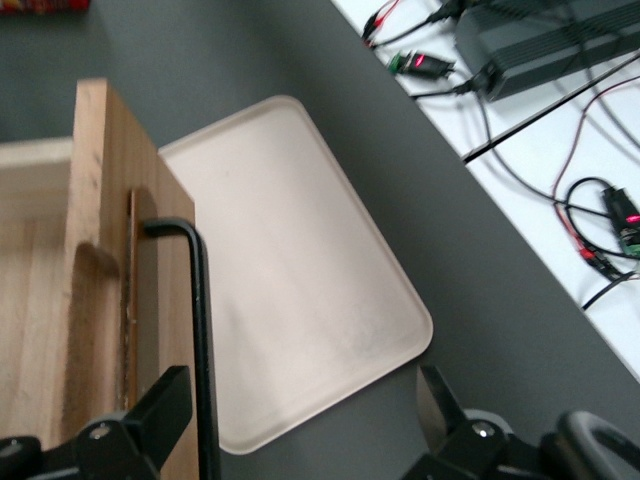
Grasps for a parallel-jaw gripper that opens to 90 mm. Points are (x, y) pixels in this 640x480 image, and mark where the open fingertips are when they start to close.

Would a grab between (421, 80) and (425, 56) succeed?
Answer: Yes

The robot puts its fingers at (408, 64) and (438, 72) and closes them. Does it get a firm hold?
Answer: No

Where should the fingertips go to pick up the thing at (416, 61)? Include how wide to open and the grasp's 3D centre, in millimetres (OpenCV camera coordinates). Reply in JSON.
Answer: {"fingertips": [[403, 84], [413, 47]], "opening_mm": 70, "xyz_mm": [121, -252, 552]}

